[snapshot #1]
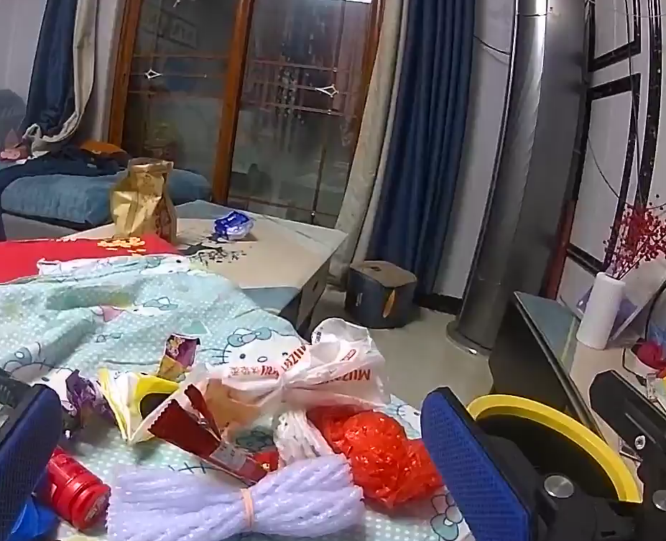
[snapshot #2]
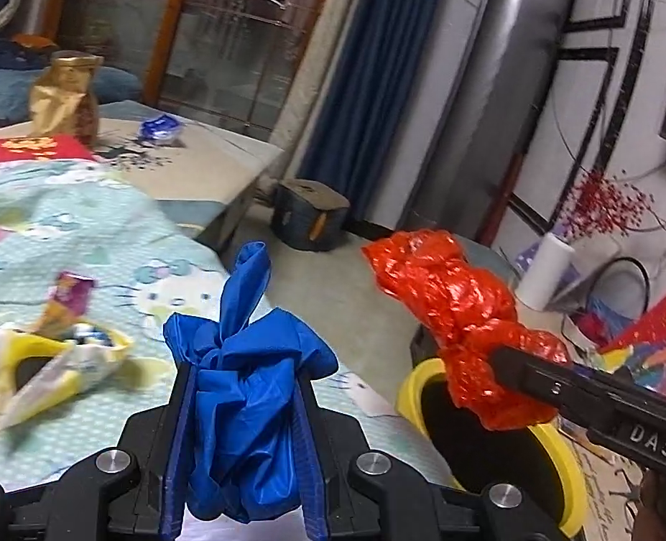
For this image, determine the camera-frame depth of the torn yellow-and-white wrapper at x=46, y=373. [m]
0.20 m.
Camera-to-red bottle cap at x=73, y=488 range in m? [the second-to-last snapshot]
0.20 m.
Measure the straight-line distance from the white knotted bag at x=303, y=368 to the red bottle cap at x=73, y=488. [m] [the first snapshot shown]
0.18 m.
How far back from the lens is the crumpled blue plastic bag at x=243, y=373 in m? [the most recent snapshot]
0.11 m.
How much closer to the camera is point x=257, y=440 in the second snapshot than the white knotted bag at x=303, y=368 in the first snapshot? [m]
0.23 m.
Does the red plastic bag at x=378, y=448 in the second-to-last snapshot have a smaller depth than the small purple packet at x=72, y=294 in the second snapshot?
No.
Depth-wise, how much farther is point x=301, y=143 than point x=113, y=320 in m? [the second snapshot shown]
1.79 m.
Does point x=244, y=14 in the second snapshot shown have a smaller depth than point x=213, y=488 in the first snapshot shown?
No.
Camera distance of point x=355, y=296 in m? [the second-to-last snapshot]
2.06 m.
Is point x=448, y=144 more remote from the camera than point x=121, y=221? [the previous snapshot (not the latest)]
Yes.
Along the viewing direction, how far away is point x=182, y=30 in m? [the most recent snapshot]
2.15 m.
